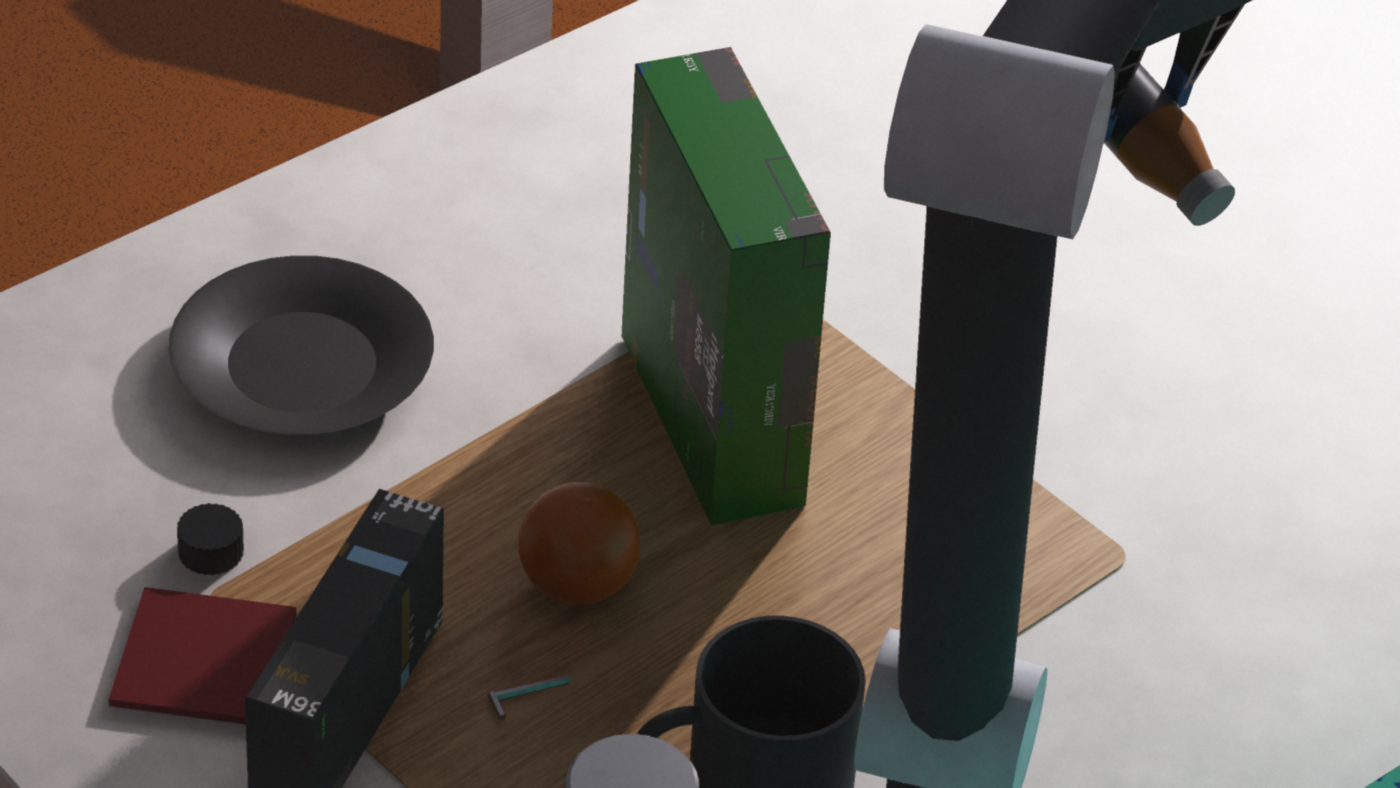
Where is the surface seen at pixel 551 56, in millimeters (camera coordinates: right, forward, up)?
(-93, 2735, 212)

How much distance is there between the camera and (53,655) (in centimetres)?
234.3

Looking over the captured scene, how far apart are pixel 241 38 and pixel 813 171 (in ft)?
4.707

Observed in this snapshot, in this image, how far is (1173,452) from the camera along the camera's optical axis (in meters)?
2.500

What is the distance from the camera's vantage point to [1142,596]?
7.924 feet

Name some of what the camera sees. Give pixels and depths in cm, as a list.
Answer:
- cap [210,539]: 238.4 cm
- box [348,649]: 223.4 cm

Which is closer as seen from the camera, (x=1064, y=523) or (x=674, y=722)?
(x=674, y=722)

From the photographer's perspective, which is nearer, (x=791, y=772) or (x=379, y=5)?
(x=791, y=772)

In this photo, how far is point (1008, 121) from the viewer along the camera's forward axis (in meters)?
1.766

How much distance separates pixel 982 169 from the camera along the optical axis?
1.773 m

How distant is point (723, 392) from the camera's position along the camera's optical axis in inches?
93.16

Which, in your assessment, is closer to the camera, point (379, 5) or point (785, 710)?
point (785, 710)

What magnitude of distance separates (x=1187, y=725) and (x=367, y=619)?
17.66 inches

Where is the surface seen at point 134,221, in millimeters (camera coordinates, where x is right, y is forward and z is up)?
(-494, 3809, 151)

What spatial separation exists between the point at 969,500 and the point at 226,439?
63.8cm

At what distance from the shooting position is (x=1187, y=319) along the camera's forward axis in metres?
2.584

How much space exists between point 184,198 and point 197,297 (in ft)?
4.336

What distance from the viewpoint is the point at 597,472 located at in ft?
8.082
